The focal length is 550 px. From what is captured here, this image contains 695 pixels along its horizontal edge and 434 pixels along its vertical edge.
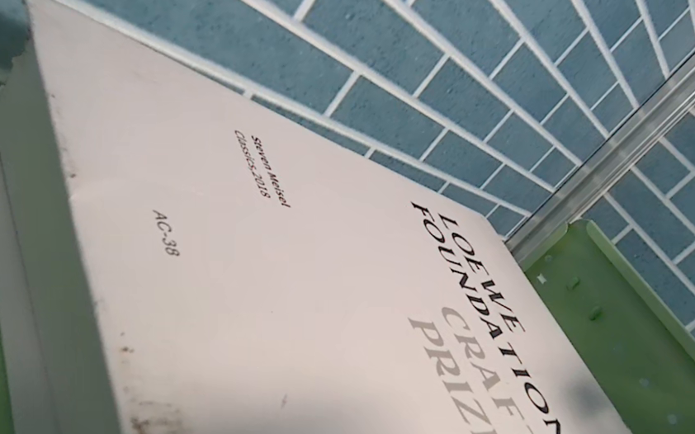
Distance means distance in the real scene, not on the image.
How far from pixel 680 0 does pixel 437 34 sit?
11.75 inches

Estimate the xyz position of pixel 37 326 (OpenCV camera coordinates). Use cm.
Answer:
(-7.2, 2.5, 13.1)

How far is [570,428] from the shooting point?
0.224 metres

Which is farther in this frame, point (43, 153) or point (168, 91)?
point (168, 91)

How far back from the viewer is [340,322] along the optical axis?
0.169 meters

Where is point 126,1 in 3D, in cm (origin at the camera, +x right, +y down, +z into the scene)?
(-9.8, -8.7, 26.8)

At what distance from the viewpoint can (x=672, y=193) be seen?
64.3 centimetres

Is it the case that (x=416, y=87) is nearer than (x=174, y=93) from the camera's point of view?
No

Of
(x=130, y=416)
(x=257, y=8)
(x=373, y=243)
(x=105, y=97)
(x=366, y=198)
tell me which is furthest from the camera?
(x=257, y=8)

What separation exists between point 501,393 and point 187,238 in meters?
0.132

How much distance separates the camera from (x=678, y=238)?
0.631 m

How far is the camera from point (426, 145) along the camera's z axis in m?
0.477

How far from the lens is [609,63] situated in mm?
547

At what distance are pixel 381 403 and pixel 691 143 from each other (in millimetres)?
635

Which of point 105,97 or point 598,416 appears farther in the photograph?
point 598,416

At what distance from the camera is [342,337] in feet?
0.538

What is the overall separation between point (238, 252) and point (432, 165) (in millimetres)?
363

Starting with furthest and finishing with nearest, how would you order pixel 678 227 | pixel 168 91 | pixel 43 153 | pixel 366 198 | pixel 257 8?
1. pixel 678 227
2. pixel 257 8
3. pixel 366 198
4. pixel 168 91
5. pixel 43 153

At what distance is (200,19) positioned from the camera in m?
0.291

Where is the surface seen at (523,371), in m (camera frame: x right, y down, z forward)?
(0.076, 0.063, 0.229)

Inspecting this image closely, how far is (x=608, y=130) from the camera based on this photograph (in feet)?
2.177

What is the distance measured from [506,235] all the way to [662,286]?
19.4cm

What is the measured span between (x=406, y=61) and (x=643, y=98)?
39.7 cm
